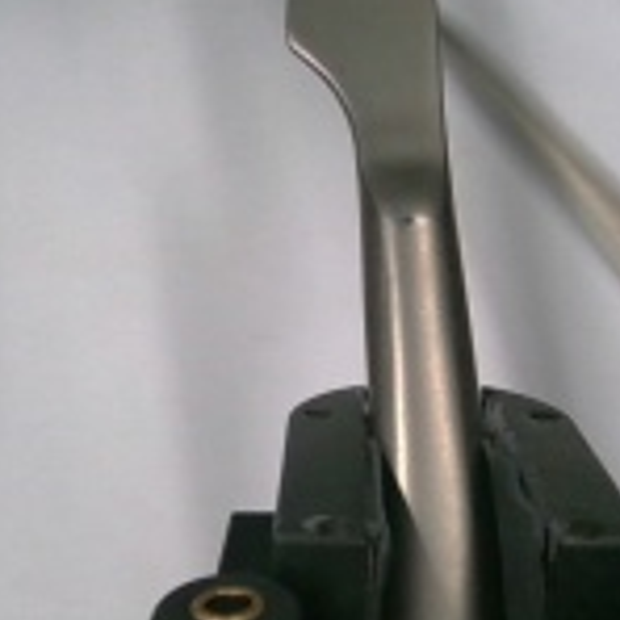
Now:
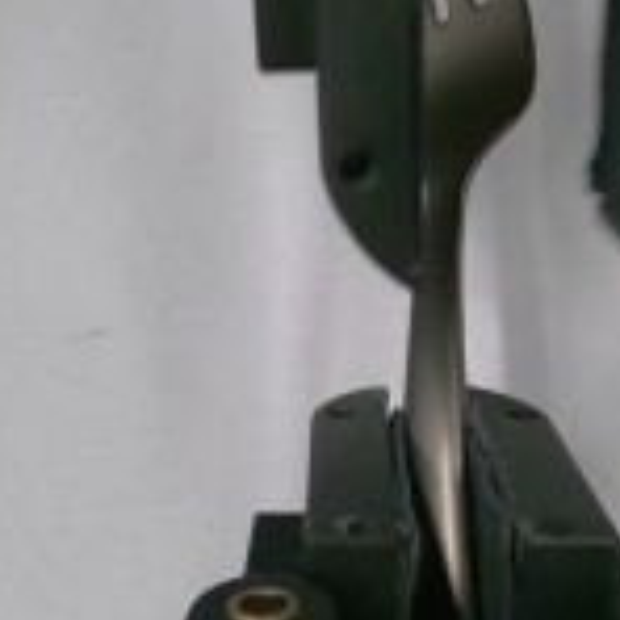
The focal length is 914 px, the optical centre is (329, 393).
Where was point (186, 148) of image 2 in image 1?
out of view
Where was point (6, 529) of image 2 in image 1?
out of view
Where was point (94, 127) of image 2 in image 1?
out of view
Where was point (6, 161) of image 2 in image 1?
out of view
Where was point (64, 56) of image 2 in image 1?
out of view
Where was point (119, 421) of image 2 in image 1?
out of view
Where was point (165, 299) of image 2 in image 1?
out of view
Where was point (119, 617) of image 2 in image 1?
out of view
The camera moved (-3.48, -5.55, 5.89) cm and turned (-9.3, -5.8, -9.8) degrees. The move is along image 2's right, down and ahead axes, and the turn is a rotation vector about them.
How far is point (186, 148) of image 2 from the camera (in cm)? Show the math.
In image 1: out of view, so can't triangulate
Depth by eye: about 15.7 cm
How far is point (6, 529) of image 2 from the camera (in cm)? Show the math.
In image 1: out of view, so can't triangulate
Depth by eye: about 13.8 cm
